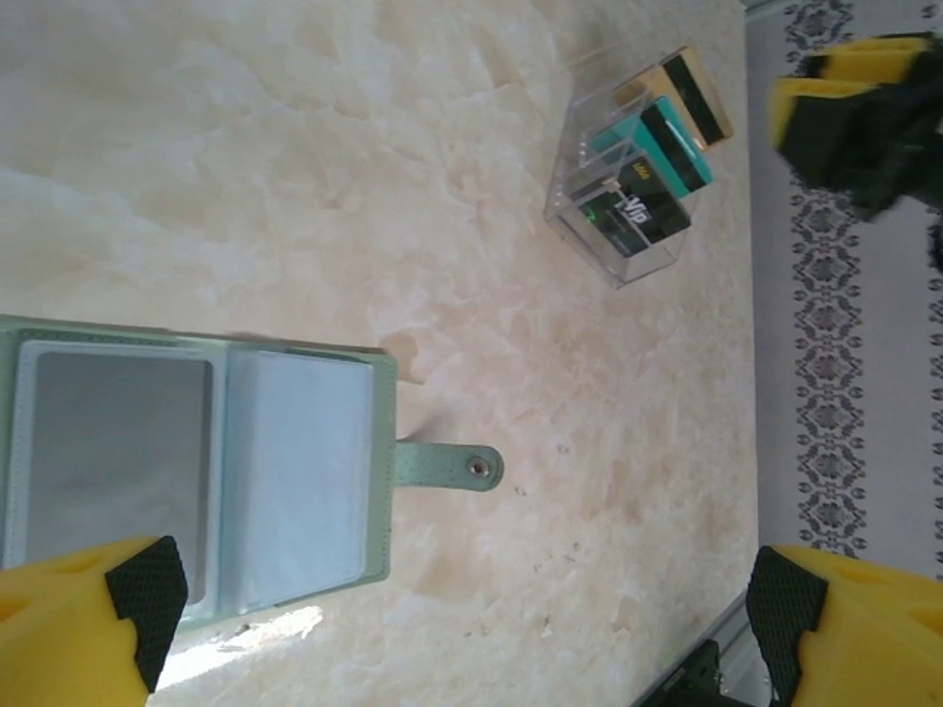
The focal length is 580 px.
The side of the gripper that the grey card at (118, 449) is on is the left.
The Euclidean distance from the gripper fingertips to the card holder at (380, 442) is 7.0 inches.
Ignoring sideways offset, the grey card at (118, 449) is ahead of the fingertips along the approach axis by 3.3 inches.
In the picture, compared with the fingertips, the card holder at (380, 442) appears higher.
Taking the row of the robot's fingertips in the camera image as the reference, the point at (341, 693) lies below it.
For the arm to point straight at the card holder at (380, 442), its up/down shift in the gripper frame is 3.1 inches down.
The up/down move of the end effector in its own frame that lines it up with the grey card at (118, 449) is 1.4 inches down.
